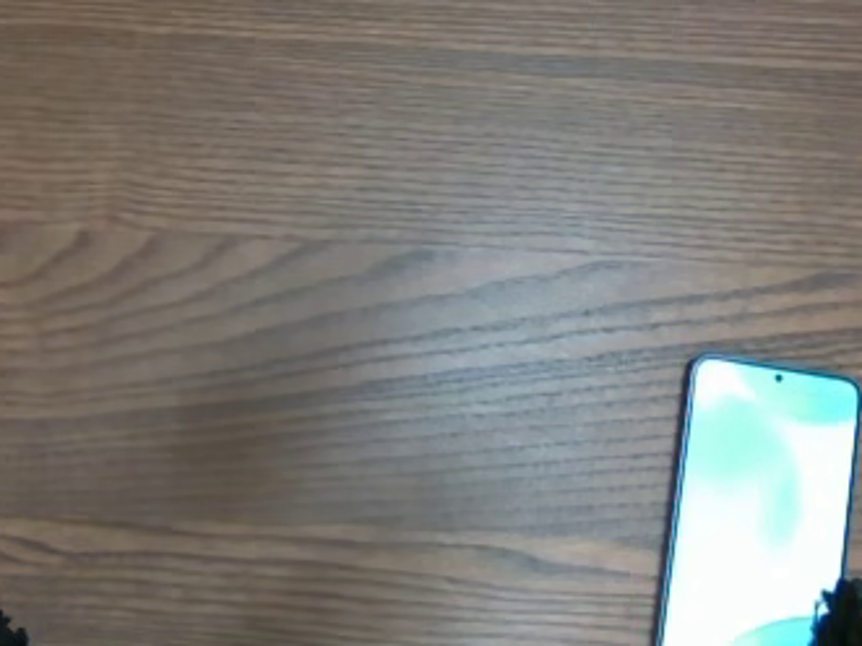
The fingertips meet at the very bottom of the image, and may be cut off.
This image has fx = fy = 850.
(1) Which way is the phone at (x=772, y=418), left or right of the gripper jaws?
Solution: right
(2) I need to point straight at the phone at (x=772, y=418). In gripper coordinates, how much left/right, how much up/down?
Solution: 148 millimeters right, 116 millimeters down
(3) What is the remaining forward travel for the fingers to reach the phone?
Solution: approximately 238 millimeters
